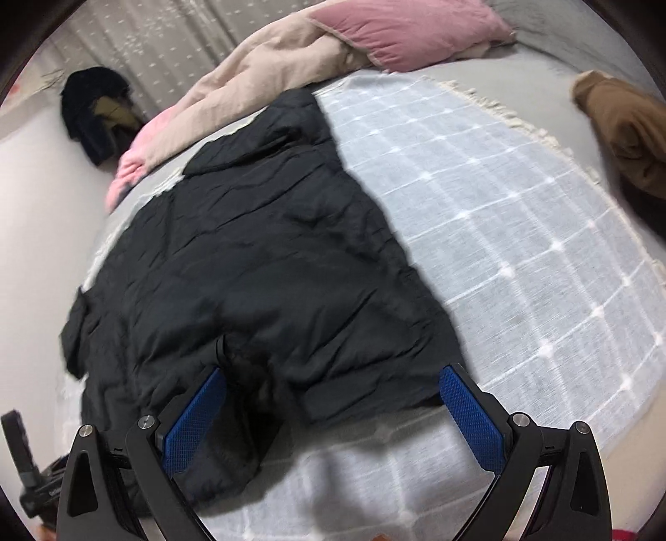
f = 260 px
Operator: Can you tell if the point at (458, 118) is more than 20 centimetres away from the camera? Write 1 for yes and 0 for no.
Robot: 1
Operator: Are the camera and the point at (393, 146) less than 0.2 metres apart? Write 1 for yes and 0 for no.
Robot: 0
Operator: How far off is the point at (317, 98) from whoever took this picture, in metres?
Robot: It's about 0.484 metres away.
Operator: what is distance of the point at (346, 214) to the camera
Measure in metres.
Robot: 0.231 metres.
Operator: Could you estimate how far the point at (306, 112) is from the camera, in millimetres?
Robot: About 336 millimetres from the camera.
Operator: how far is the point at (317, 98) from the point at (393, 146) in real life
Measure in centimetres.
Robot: I get 34.0 centimetres.
